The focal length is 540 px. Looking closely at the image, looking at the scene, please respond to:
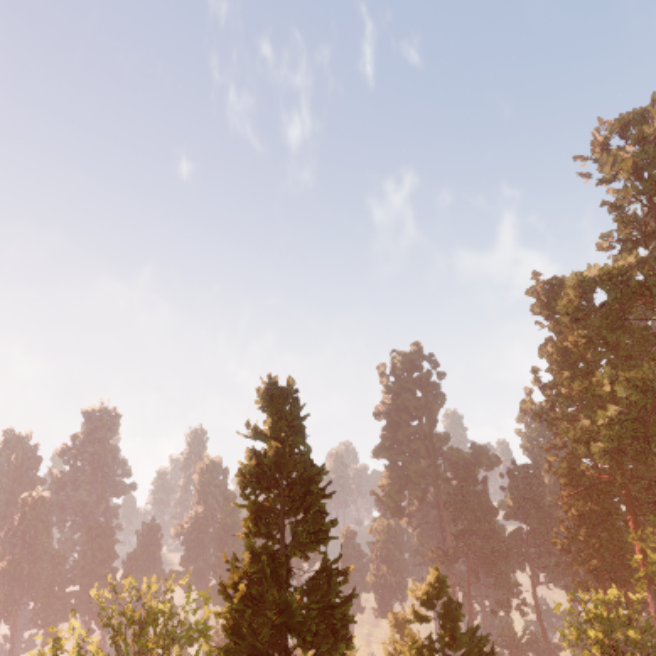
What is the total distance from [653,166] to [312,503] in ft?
164

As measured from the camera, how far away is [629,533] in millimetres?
53232

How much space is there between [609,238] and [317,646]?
4929 centimetres

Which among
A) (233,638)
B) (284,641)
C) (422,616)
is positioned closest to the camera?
(233,638)

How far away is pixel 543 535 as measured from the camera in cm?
6970

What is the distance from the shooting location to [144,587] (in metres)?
32.9

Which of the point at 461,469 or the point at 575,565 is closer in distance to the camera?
the point at 575,565

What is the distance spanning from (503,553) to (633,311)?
36918 millimetres

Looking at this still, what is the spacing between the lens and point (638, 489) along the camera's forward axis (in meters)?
55.4

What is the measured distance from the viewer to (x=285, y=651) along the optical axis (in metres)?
23.6

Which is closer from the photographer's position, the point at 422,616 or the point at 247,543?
the point at 247,543

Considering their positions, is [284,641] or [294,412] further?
[294,412]

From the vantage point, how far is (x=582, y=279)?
4772 centimetres

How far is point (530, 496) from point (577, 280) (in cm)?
3951

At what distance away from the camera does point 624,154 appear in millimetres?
55019

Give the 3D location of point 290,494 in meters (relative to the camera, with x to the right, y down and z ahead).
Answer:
(-2.00, 8.74, 27.02)

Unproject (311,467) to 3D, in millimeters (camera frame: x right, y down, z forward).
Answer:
(-968, 7369, 27255)

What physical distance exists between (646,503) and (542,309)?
20.8 meters

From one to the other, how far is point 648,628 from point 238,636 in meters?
29.3

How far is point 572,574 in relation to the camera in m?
65.2

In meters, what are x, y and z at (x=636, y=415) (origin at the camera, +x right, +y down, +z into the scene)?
(25.10, 7.57, 45.95)

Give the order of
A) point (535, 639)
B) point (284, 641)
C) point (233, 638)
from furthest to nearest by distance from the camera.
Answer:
point (535, 639) > point (284, 641) > point (233, 638)

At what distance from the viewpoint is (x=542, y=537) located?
69.7 metres
